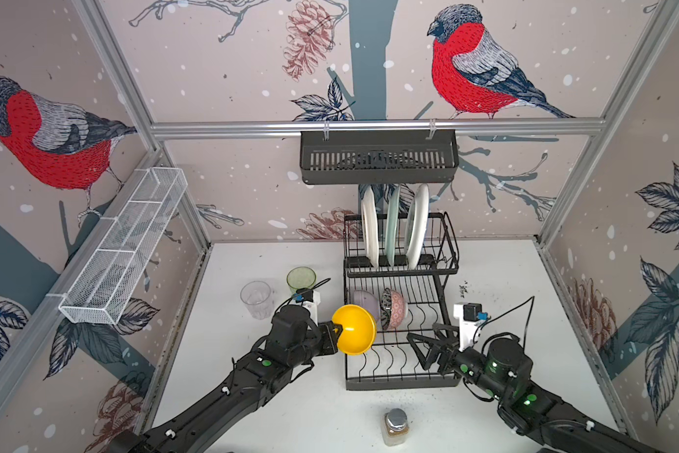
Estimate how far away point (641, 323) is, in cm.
83.7
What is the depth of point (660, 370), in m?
0.790
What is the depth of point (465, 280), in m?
1.121
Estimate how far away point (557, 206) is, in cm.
116.3
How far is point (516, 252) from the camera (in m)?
1.204
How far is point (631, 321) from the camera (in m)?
0.870
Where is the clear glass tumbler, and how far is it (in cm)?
(257, 295), 104.9 cm
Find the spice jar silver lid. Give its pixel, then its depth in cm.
(396, 429), 73.4 cm
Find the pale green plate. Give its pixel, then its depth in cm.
(392, 215), 77.7 cm
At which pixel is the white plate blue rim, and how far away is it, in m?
(417, 230), 0.774 m
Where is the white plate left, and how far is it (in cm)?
(368, 217), 78.1 cm
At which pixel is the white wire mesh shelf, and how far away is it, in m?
(141, 213), 0.869 m
